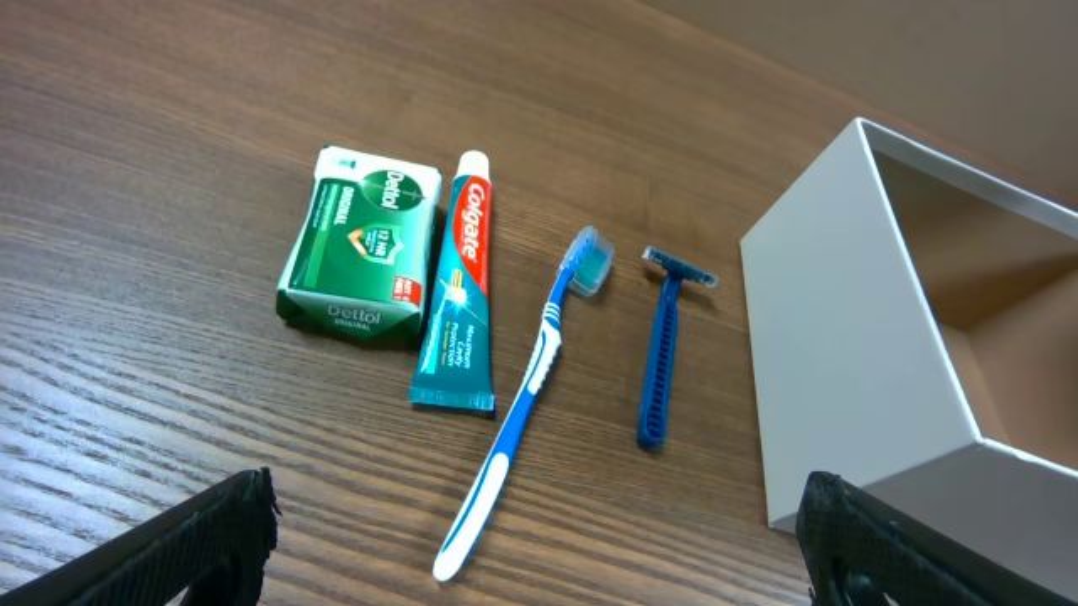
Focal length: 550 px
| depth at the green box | 22 cm |
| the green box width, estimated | 5 cm |
